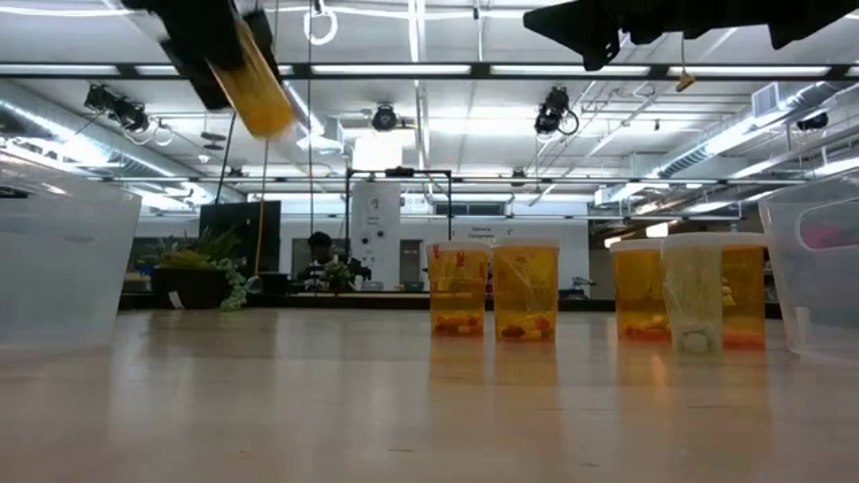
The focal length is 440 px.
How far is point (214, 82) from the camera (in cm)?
22.4
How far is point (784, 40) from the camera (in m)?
0.352
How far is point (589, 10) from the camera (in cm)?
37.2
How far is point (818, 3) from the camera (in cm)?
33.1
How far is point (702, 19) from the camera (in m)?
0.336
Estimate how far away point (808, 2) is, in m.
0.331
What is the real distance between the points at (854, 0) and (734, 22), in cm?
8.8
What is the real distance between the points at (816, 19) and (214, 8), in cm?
41.5
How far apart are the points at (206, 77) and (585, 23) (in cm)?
30.4
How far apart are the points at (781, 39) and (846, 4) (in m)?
0.049
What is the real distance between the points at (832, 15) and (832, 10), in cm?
0.7
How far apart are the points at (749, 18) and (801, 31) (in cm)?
4.0
